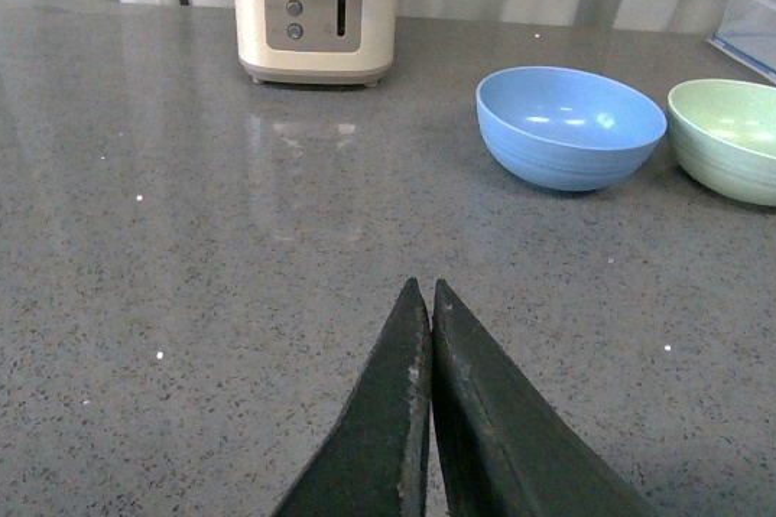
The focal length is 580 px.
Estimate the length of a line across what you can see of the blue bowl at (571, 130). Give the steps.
True size ≈ 12.7 cm
Edge pixels: (480, 128), (665, 128)
Apparent size = 665 - 480 = 185 px
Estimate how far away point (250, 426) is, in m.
0.252
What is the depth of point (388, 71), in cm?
56.0
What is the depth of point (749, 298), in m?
0.336
